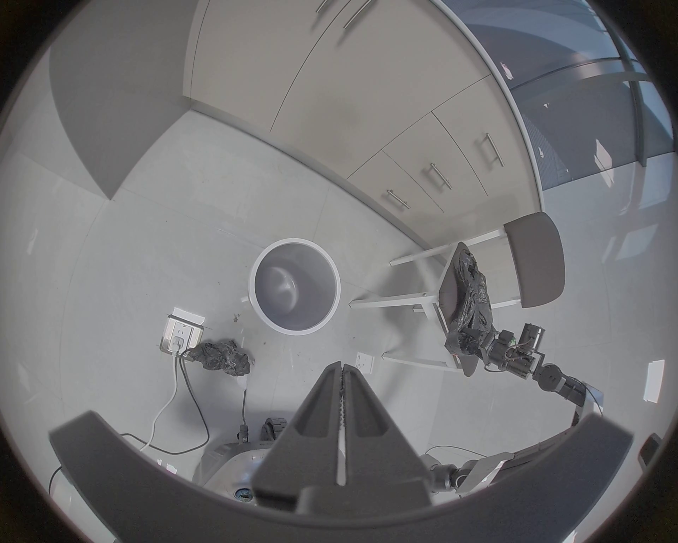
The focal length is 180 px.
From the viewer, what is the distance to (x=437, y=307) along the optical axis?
0.475 metres

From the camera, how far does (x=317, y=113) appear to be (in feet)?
1.612

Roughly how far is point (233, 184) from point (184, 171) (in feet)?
0.645

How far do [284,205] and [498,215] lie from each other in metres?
0.990

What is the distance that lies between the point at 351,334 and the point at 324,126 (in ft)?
2.699

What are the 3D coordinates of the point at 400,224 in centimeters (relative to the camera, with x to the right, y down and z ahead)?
(37.9, -28.8, 104.2)

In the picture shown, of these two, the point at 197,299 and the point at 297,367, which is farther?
the point at 297,367

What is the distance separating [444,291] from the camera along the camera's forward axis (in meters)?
0.452

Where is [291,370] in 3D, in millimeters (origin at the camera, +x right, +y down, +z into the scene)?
(-165, 351, 597)

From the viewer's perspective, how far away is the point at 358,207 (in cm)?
93.8

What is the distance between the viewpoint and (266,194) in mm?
665

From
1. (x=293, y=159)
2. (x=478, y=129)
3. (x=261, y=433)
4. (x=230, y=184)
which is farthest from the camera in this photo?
(x=293, y=159)

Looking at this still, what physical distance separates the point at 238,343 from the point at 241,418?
0.879 feet

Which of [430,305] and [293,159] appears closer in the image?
[430,305]

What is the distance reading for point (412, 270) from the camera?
44.42 inches

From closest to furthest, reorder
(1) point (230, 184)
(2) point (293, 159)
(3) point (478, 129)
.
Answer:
(3) point (478, 129) → (1) point (230, 184) → (2) point (293, 159)

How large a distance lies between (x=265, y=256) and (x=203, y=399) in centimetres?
50.4

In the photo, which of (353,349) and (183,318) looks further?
(353,349)

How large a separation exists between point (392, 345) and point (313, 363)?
0.457 meters

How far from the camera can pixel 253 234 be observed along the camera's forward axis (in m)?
0.615

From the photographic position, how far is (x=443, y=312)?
438 millimetres

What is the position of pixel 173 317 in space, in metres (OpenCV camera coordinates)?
(-0.488, 0.133, 0.420)

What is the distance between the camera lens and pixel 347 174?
737mm
